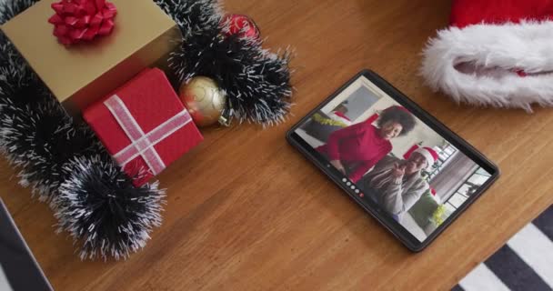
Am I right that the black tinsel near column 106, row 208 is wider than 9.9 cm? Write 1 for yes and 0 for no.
1
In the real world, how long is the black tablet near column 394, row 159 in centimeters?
24.2
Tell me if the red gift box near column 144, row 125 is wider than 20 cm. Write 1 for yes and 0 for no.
0
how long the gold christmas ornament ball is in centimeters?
7.2
